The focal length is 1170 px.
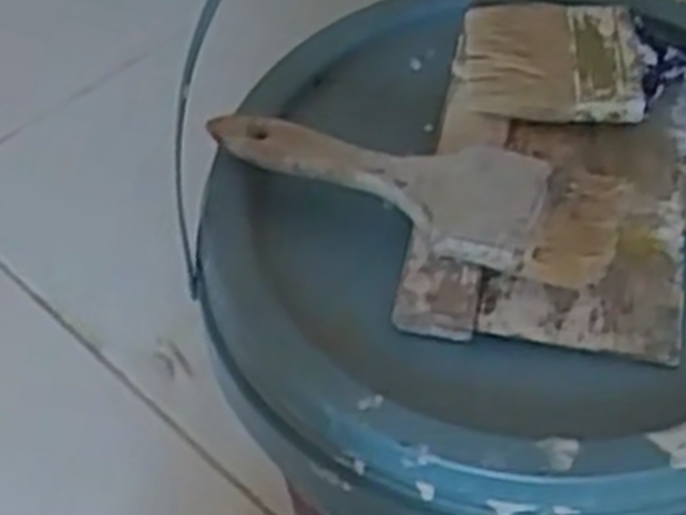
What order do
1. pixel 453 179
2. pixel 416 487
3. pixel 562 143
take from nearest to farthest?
pixel 416 487 < pixel 453 179 < pixel 562 143

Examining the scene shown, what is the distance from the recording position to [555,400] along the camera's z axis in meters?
0.458

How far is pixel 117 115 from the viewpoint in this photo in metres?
1.128

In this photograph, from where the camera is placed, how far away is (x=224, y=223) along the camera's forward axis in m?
0.527

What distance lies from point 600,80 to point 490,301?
13.5cm

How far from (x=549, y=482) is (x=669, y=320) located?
0.097m

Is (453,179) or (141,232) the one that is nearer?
(453,179)

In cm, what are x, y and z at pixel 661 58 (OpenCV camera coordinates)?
(15.5, -9.7, 56.0)

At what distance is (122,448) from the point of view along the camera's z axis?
3.041 ft

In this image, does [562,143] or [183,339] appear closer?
[562,143]

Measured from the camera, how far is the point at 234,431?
901mm

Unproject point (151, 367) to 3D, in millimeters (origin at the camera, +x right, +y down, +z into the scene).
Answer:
(-152, 87, 952)

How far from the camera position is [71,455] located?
93.1 centimetres

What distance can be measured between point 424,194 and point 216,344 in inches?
4.47

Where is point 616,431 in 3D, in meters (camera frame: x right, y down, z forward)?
(0.104, 0.066, 0.442)

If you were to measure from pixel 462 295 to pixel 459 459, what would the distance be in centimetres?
7.4

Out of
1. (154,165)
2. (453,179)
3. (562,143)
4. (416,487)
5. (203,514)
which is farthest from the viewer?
(154,165)

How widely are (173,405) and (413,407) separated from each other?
0.502m

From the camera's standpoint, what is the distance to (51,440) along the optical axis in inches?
37.05

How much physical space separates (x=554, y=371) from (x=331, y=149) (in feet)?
0.454

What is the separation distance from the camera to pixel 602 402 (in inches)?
17.95

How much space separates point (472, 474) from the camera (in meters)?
0.436
